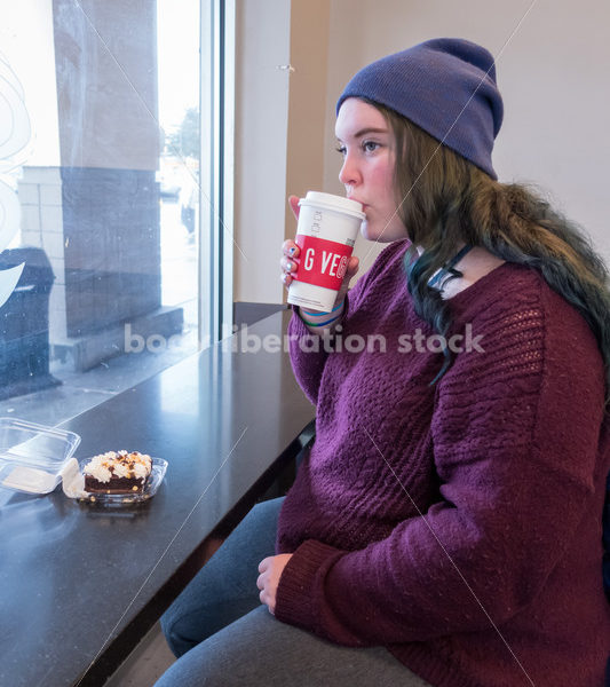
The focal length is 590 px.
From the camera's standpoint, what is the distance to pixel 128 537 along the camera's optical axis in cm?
65

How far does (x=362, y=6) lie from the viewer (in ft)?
6.61

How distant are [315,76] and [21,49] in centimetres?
110

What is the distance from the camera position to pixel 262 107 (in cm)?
166

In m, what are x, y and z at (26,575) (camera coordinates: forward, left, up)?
(0.57, 0.27, -0.23)

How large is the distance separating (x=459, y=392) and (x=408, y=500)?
159 millimetres

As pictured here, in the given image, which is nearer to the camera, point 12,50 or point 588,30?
point 12,50

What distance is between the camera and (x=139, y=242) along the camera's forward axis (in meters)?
1.39

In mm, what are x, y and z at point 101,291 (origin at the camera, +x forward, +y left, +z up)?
(1269, 442, 113)

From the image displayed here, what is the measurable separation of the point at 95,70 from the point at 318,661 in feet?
3.50

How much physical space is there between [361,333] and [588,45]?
1.52m

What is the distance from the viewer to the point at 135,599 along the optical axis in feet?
1.76

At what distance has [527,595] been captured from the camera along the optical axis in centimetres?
58

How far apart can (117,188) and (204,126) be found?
0.50 m

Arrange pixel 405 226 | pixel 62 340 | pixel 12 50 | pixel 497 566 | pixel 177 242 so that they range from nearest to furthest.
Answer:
pixel 497 566, pixel 405 226, pixel 12 50, pixel 62 340, pixel 177 242

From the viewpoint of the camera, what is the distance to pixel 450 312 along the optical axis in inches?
25.9

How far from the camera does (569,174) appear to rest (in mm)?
1879

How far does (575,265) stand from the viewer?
0.61 m

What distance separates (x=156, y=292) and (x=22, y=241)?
1.79ft

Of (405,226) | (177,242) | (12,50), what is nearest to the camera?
(405,226)

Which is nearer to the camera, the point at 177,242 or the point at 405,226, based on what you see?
the point at 405,226

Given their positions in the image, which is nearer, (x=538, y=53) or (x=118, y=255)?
(x=118, y=255)

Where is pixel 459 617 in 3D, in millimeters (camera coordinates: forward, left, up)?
(583, -154, -273)
